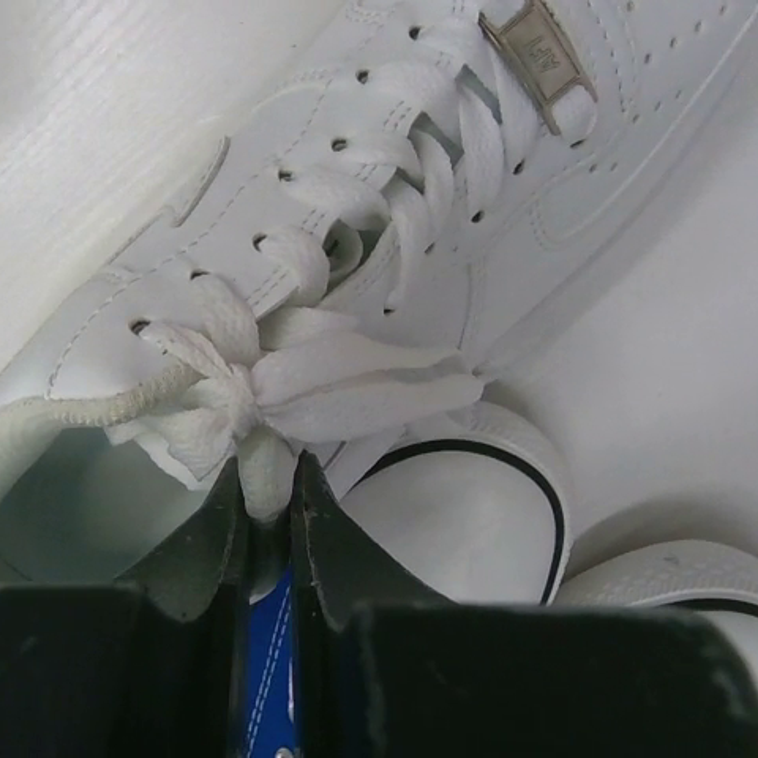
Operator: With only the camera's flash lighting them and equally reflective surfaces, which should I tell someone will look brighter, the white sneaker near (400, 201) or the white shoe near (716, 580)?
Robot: The white sneaker
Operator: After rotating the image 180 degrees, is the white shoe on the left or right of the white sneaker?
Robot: Left
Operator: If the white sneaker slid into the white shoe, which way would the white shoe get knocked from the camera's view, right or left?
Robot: Right
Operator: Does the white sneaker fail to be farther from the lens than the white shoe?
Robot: Yes
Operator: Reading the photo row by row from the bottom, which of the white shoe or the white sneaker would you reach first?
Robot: The white shoe
